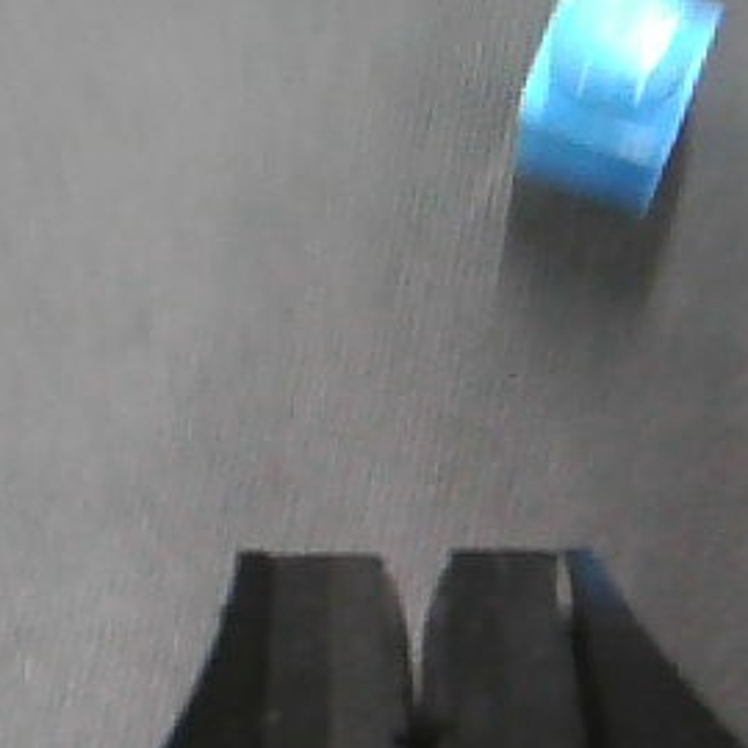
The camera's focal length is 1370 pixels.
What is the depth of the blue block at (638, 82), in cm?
26.2
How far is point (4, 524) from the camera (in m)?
0.295
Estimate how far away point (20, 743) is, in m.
0.283
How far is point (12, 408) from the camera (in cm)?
30.1
